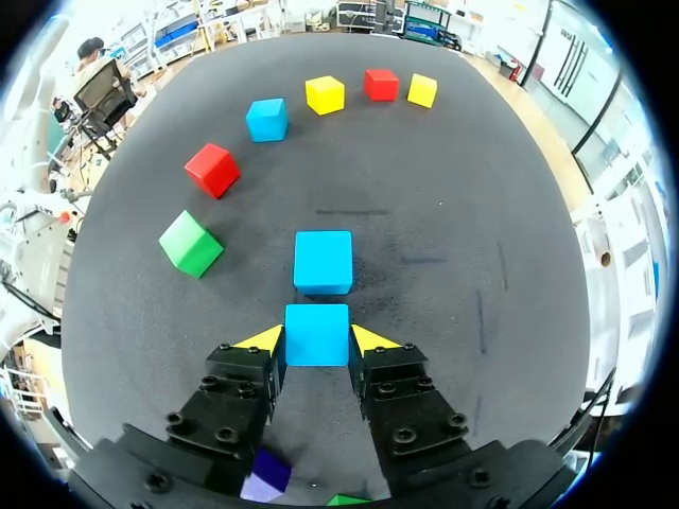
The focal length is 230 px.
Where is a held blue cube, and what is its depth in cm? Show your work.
Pixel: (316, 334)
Opposite edges: (285, 335), (348, 335)
Span in the image = 348 − 285 = 63 px
Real span ≈ 2.8 cm
Distance = focal length × real span / span in the image = 230 × 2.8 / 63 = 10.2 cm
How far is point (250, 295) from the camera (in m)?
0.14
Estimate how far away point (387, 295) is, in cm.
13.7
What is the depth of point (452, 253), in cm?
14.5
